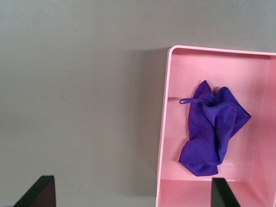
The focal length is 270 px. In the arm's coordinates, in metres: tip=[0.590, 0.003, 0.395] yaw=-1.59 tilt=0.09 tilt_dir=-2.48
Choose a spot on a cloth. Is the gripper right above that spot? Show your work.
Cloth: pixel (212, 127)
Where the gripper would land: (136, 80)
Gap right in the picture ≈ 0.155 m
Gap up in the picture ≈ -0.094 m
Picture right, in the arm's axes = (cos(yaw), sin(yaw)) = (cos(-1.59), sin(-1.59)) = (-0.019, -1.000)
Picture up, in the arm's axes = (-sin(yaw), cos(yaw)) = (1.000, -0.019)
Move = gap right · picture right + gap up · picture up = 0.155 · (-0.019, -1.000) + (-0.094) · (1.000, -0.019) = (-0.097, -0.153) m
Target = tip + move = (0.590, 0.003) + (-0.097, -0.153) = (0.493, -0.150) m
Length of the move = √((-0.097)² + (-0.153)²) = 0.181 m
Lined up (within 0.02 m)? 0.181 ≥ 0.02, so no
